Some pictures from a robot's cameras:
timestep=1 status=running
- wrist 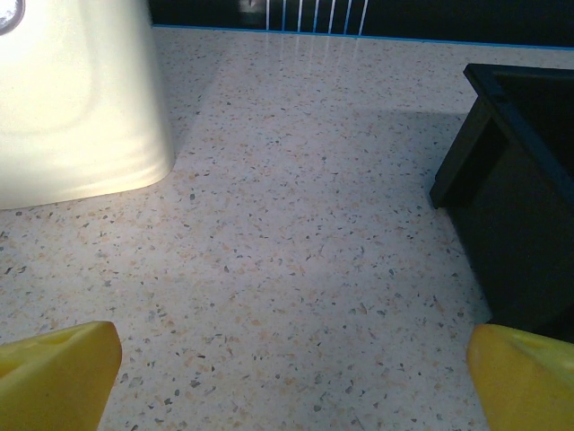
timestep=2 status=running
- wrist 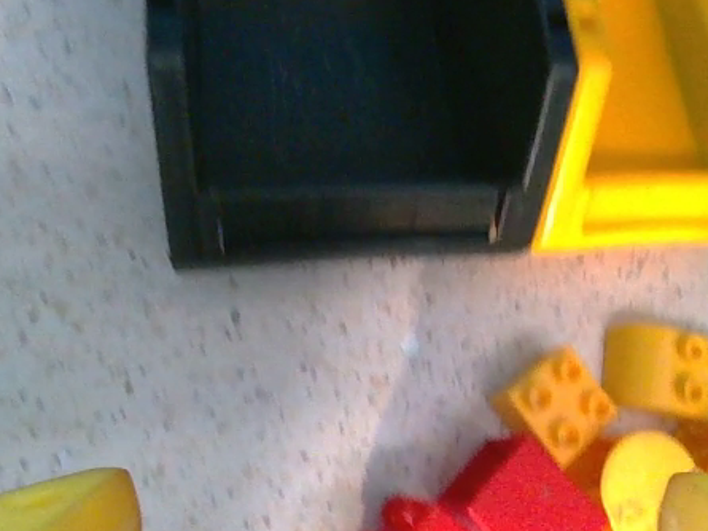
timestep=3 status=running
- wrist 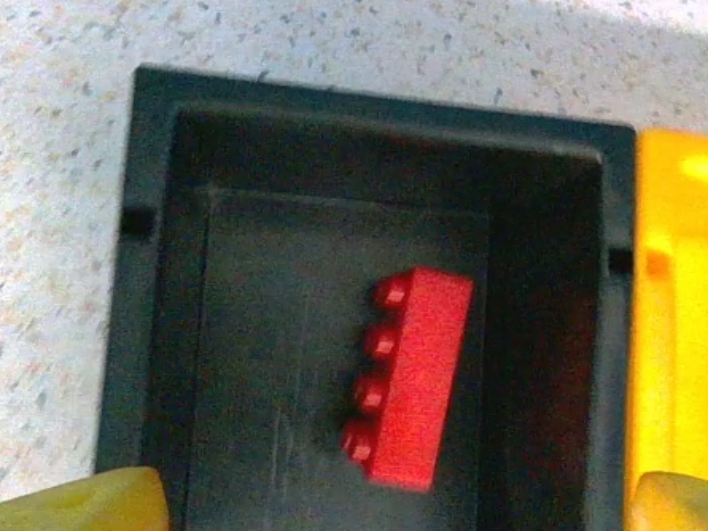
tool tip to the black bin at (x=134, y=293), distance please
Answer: around 7.2 cm
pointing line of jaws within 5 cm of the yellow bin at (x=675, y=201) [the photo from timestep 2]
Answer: no
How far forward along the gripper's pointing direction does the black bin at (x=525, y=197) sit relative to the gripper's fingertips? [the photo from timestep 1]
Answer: around 7.3 cm
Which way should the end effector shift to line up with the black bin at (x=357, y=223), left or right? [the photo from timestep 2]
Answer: left
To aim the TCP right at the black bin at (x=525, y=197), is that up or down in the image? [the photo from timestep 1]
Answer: up
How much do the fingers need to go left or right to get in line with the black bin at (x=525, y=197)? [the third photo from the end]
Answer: right by 10.2 cm
